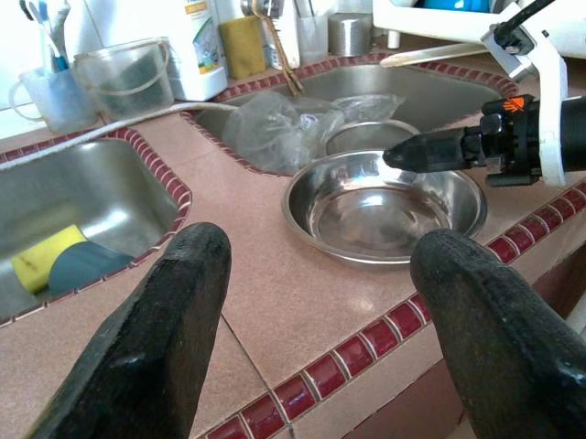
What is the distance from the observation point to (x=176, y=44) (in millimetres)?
517

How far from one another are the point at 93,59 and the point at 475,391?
0.543 meters

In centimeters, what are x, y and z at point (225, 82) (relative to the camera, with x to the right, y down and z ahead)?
(-11.4, -21.5, 59.1)

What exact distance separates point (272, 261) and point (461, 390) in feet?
0.620

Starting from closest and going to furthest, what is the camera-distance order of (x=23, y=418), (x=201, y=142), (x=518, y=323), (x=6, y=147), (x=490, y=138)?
1. (x=518, y=323)
2. (x=23, y=418)
3. (x=490, y=138)
4. (x=201, y=142)
5. (x=6, y=147)

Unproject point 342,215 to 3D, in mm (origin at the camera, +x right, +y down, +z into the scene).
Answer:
(38, -1, 303)

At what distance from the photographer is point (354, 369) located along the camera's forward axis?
7.76 inches

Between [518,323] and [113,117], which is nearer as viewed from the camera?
[518,323]

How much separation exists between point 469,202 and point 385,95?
46.8cm

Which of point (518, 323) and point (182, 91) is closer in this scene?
point (518, 323)

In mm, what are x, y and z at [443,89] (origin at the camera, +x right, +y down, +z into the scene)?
(243, -211, 608)

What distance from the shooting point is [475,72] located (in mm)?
573

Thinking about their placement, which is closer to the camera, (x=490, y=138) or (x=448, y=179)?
(x=490, y=138)

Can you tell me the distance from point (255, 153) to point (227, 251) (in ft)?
1.570

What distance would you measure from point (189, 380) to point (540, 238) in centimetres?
28.4

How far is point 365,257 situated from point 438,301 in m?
0.144

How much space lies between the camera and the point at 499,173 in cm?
25.2

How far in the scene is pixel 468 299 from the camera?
7.5 centimetres

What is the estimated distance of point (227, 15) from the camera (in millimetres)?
618

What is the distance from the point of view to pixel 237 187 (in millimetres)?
348

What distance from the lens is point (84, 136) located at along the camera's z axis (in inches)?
19.33

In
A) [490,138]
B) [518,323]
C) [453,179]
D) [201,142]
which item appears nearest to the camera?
[518,323]

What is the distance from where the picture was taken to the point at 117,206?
0.547m
